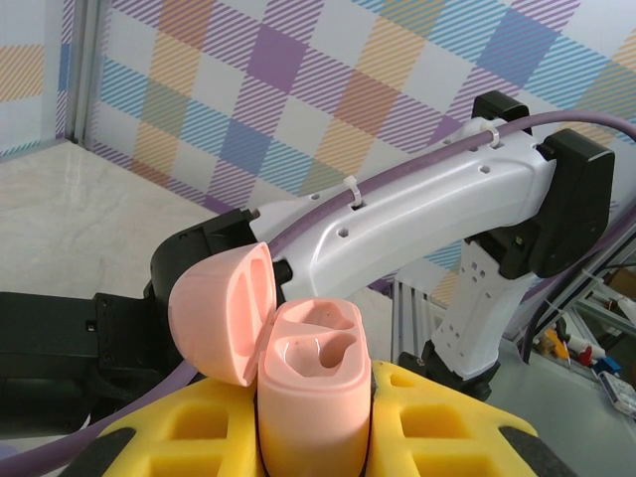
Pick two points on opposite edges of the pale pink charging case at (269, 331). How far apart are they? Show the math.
Physical size ≈ 4.7 cm
Opposite edges: (212, 255), (364, 459)
Apparent size = √((364 - 212)² + (459 - 255)²) = 254 px
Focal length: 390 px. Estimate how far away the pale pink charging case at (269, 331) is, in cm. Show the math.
Distance from the camera = focal length × physical size / apparent size = 390 × 4.7 / 254 = 7.2 cm
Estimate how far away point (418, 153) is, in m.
0.24
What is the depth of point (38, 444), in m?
0.35
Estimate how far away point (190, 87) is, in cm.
73.8
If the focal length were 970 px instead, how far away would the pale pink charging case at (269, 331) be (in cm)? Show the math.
Distance from the camera = focal length × physical size / apparent size = 970 × 4.7 / 254 = 17.9 cm
